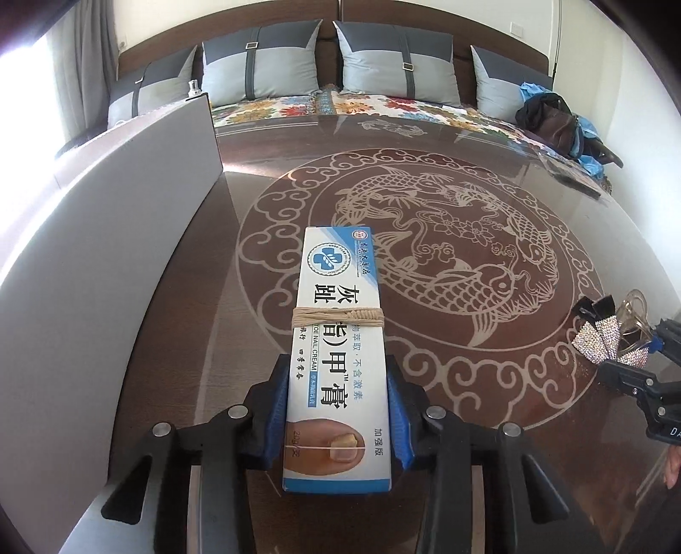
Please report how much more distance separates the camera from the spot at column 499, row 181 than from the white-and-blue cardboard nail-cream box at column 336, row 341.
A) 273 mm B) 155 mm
B) 155 mm
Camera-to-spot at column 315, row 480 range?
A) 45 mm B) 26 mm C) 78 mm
C) 78 mm
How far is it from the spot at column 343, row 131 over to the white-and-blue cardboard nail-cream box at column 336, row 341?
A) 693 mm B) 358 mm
B) 358 mm
